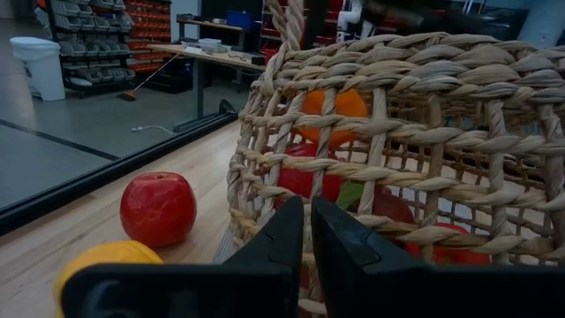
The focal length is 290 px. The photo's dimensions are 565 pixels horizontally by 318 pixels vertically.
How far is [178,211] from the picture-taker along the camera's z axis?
311 millimetres

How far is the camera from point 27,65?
336.0cm

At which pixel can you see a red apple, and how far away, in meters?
(157, 208), 0.302 meters

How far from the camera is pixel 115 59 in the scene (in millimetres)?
4315

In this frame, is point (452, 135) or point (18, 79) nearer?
point (452, 135)

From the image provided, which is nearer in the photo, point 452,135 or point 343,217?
point 343,217

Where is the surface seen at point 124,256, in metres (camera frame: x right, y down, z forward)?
(-0.116, 0.069, 0.205)

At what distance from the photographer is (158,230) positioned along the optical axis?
0.990 ft

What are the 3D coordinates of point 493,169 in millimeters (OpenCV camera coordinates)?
(81, 3, 109)

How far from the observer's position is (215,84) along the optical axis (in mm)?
4898

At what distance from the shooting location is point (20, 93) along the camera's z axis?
3.53 metres

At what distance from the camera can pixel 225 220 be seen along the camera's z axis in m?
0.39

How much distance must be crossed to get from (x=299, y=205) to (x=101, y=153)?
2.83m

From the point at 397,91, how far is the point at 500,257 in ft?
0.25

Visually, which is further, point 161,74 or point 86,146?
point 161,74

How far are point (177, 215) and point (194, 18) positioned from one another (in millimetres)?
5682

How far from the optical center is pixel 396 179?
116 mm

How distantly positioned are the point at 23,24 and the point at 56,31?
110.2 cm
